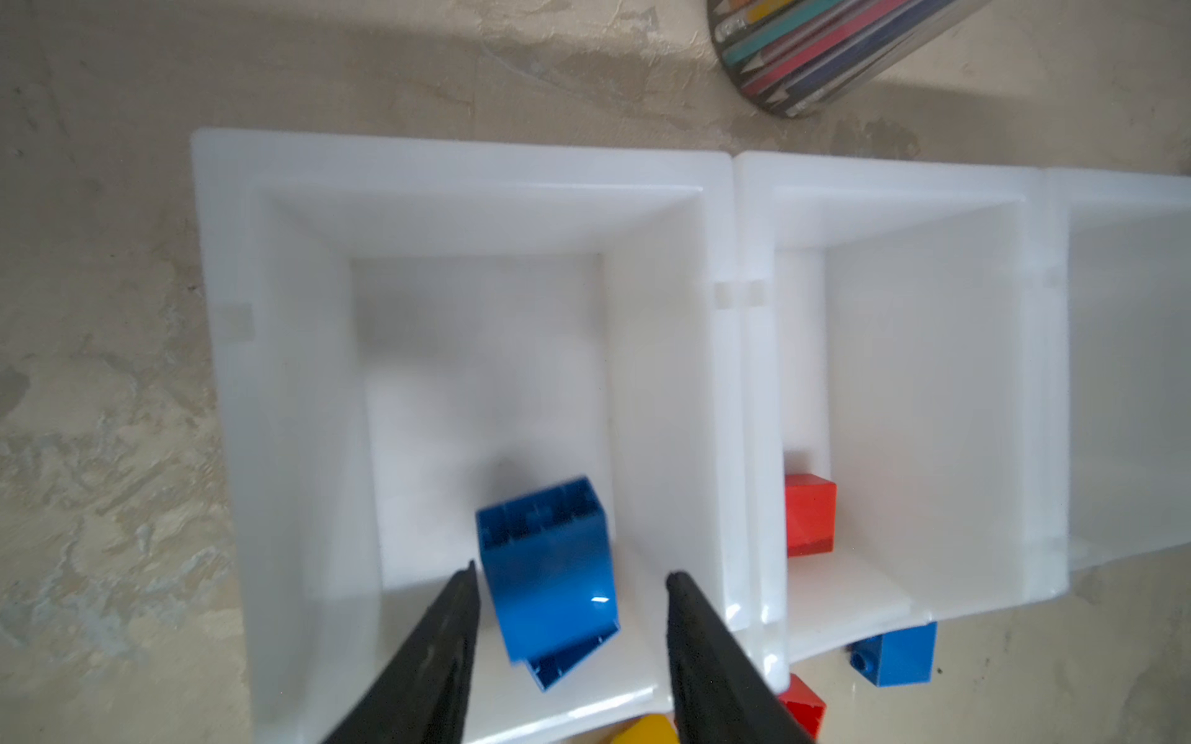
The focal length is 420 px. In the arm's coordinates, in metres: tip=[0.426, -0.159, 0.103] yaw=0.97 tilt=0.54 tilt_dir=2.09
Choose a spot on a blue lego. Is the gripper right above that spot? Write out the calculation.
Blue lego: at (543, 533)
Where the gripper would land: (538, 531)
Gap right in the picture ≈ 0.002 m
Gap up in the picture ≈ -0.001 m
Picture right, in the arm's axes = (cos(yaw), sin(yaw)) = (cos(0.97), sin(0.97)) = (0.565, 0.825)
Picture up, in the arm's axes = (-sin(yaw), cos(yaw)) = (-0.825, 0.565)
Move = gap right × picture right + gap up × picture up = 0.002 × (0.565, 0.825) + (-0.001) × (-0.825, 0.565) = (0.002, 0.001) m
Target = tip + move = (0.426, -0.159) + (0.002, 0.001) = (0.428, -0.158) m
Distance to move = √(0.002² + 0.001²) = 0.002 m
Lined up (within 0.02 m)? 0.002 < 0.02, so yes
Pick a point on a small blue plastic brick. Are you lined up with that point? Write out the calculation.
Small blue plastic brick: at (895, 657)
Where the gripper would land: (538, 531)
Gap right in the picture ≈ 0.193 m
Gap up in the picture ≈ -0.091 m
Picture right, in the arm's axes = (cos(yaw), sin(yaw)) = (cos(0.97), sin(0.97)) = (0.565, 0.825)
Picture up, in the arm's axes = (-sin(yaw), cos(yaw)) = (-0.825, 0.565)
Move = gap right × picture right + gap up × picture up = 0.193 × (0.565, 0.825) + (-0.091) × (-0.825, 0.565) = (0.184, 0.108) m
Target = tip + move = (0.426, -0.159) + (0.184, 0.108) = (0.610, -0.051) m
Distance to move = √(0.184² + 0.108²) = 0.213 m
Lined up (within 0.02 m)? 0.213 ≥ 0.02, so no
